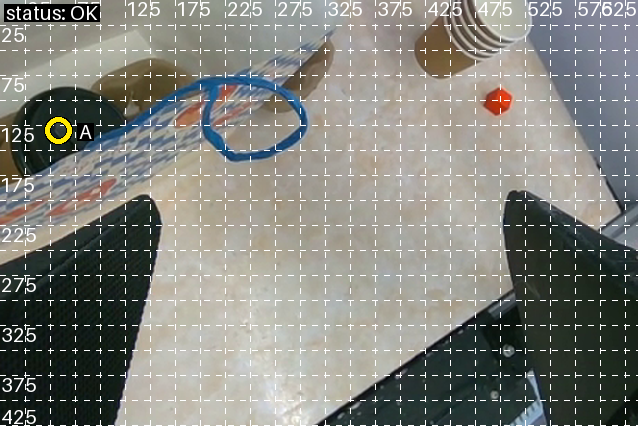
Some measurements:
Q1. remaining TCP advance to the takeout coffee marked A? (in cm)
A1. 18.6 cm.

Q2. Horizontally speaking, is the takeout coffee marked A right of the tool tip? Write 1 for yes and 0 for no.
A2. 0

